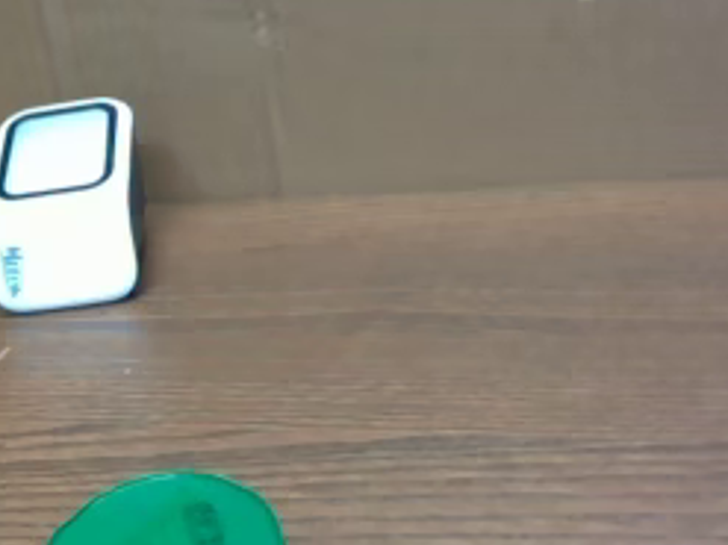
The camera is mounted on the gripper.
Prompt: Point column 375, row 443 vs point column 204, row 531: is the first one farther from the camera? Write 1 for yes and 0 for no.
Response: 1

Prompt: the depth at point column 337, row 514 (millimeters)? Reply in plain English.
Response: The distance from the camera to point column 337, row 514 is 373 mm.

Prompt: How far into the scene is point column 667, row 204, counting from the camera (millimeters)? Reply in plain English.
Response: The distance from the camera to point column 667, row 204 is 584 mm.

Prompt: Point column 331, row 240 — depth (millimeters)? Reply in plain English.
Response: From the viewpoint of this photo, point column 331, row 240 is 583 mm away.

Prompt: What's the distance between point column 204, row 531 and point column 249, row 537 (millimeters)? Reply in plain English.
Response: The distance from point column 204, row 531 to point column 249, row 537 is 12 mm.

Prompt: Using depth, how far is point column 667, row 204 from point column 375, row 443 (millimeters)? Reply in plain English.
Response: From point column 667, row 204 to point column 375, row 443 it is 264 mm.

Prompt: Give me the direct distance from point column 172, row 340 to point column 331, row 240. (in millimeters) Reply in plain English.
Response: In the real scene, point column 172, row 340 and point column 331, row 240 are separated by 130 mm, point to point.

